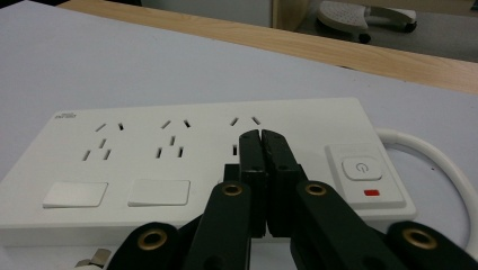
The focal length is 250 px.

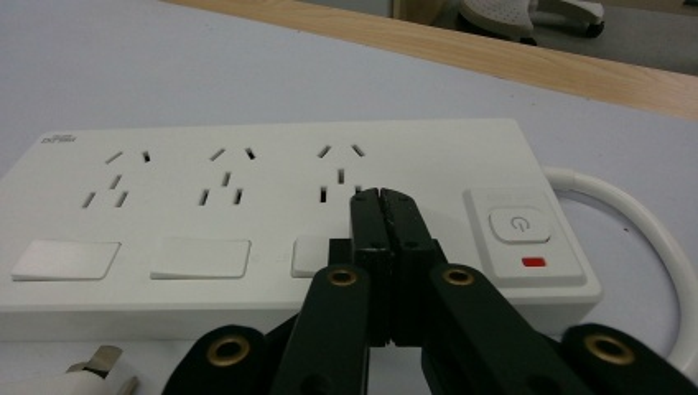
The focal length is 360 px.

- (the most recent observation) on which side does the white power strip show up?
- left
